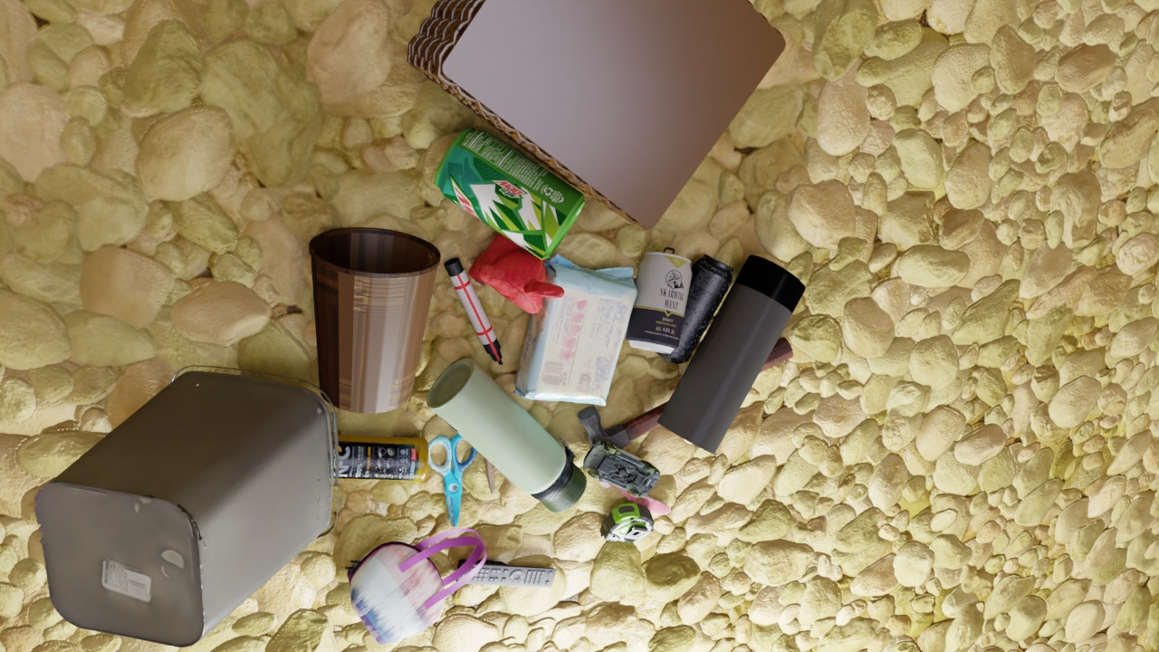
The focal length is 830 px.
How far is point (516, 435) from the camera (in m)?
0.976
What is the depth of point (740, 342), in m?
1.002
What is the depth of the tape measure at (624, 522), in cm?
113.4
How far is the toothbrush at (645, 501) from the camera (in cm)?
113.9
